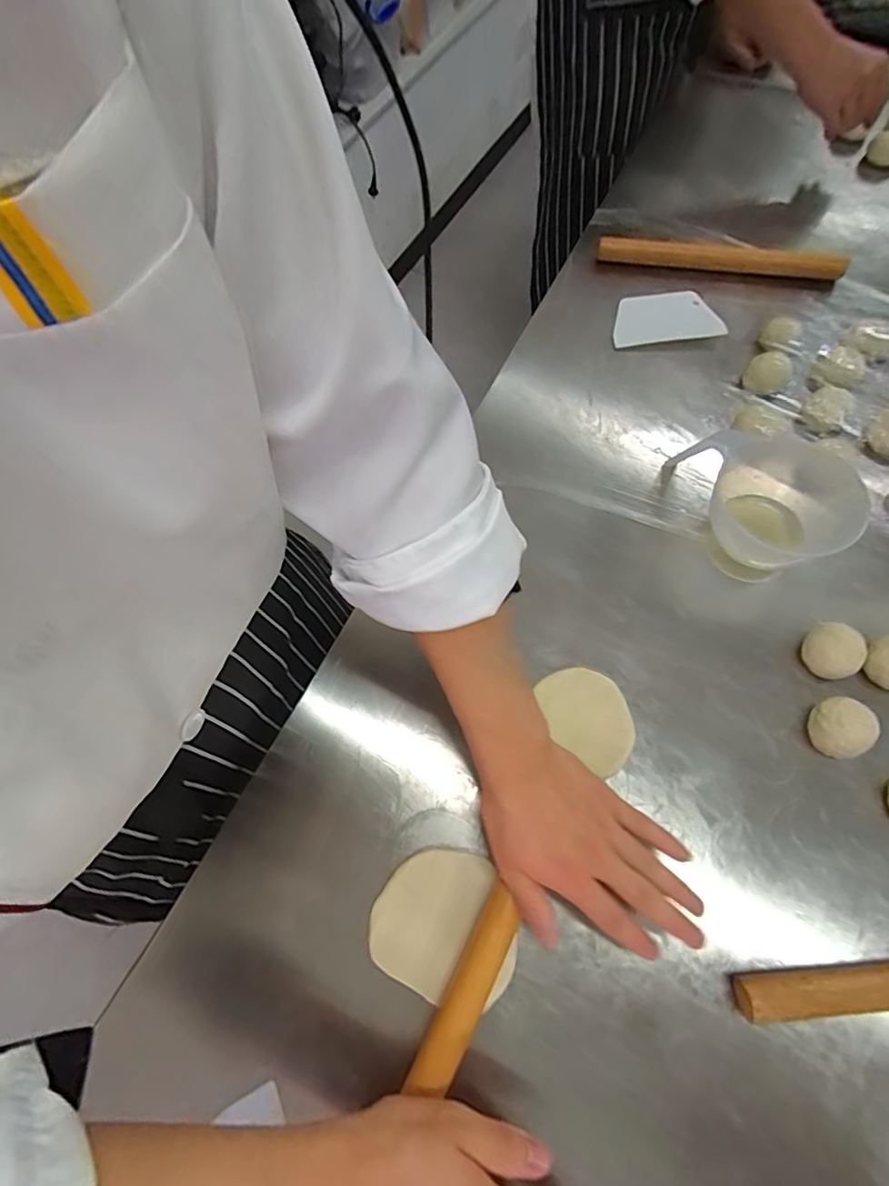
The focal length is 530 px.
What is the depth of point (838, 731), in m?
0.420
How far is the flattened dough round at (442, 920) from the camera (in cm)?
40.1
